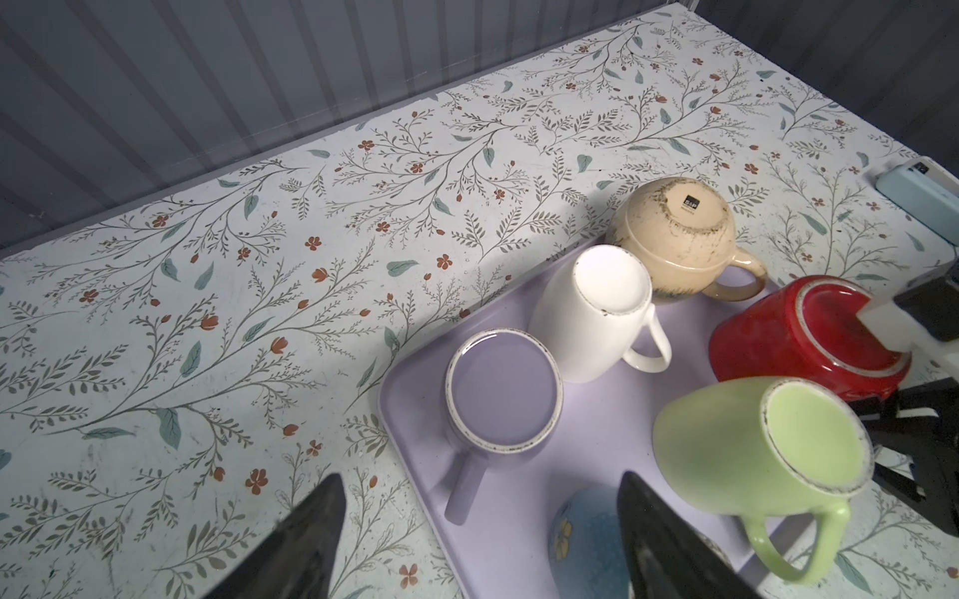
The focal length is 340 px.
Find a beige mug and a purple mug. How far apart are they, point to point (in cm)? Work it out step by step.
Beige mug: pixel (674, 225), depth ~ 26.4 cm
Purple mug: pixel (504, 383), depth ~ 21.3 cm
Difference in the image plane ~ 17.2 cm
Depth difference = 26.4 - 21.3 = 5.1 cm
Straight-line distance = sqrt(difference in the image plane**2 + depth difference**2) = sqrt(17.2**2 + 5.1**2) = 17.9 cm
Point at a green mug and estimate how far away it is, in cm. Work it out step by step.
Position in the image: (760, 446)
Edges: (725, 514), (828, 390)
Size in the image = sqrt((828 - 725)**2 + (514 - 390)**2) = 161 px
Real size ~ 9.6 cm
Depth = focal length * real size / size in the image = 340 * 9.6 / 161 = 20.3 cm
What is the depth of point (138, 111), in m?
0.354
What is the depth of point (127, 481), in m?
0.261
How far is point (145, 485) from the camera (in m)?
0.260
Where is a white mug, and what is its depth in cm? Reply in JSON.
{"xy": [594, 310], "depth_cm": 21.6}
